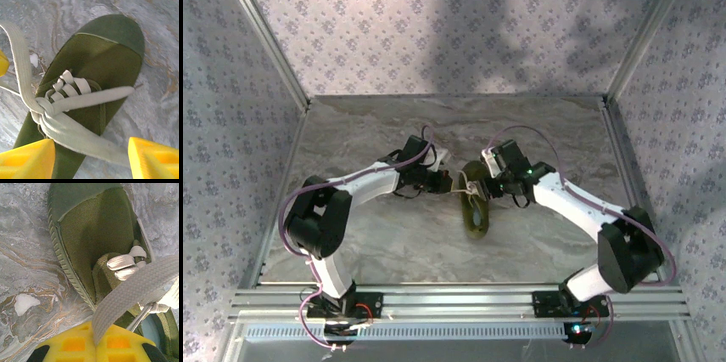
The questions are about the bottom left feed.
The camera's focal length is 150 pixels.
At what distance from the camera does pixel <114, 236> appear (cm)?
about 14.0 cm
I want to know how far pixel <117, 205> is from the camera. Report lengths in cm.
about 14.4 cm
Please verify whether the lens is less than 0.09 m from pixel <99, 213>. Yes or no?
no
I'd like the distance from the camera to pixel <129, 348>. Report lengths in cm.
about 5.9 cm
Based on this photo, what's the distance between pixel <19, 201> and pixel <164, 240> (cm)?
about 22.8 cm
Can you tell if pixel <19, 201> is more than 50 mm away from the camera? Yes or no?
yes
